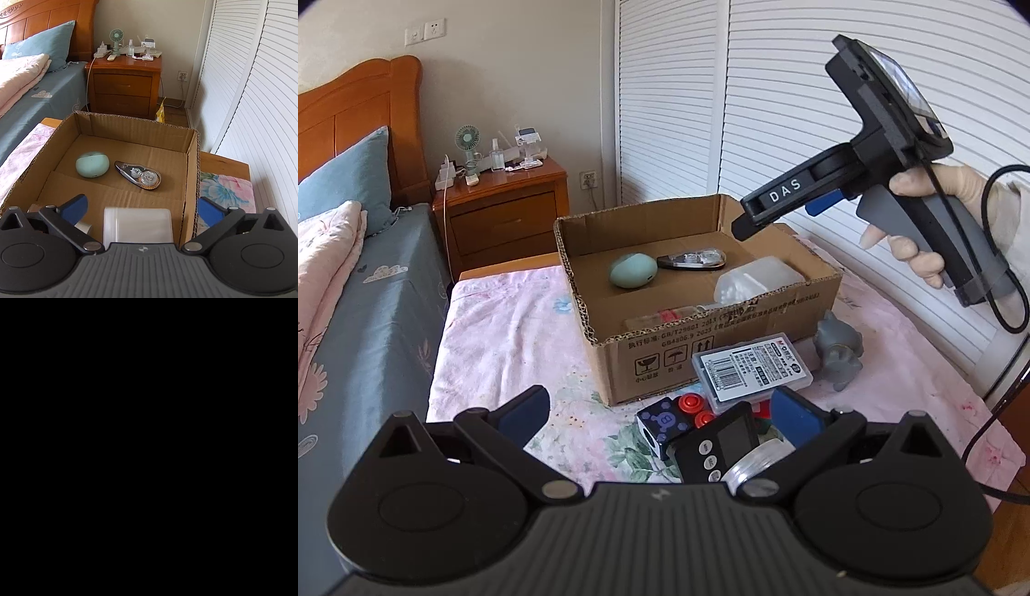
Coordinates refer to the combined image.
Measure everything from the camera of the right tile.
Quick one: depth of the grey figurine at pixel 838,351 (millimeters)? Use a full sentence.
Measured from the camera, the grey figurine at pixel 838,351 is 271mm away.

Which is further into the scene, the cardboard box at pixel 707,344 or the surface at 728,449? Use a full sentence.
Of the pair the cardboard box at pixel 707,344 and the surface at 728,449, the one farther out is the cardboard box at pixel 707,344.

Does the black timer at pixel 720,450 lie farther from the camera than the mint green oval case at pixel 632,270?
no

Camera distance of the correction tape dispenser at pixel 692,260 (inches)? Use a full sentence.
From where the picture was taken, the correction tape dispenser at pixel 692,260 is about 16.6in away.

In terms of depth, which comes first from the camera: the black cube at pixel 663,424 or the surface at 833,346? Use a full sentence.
Of the two, the black cube at pixel 663,424 and the surface at 833,346, the one nearest the camera is the black cube at pixel 663,424.

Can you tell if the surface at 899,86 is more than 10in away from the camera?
no

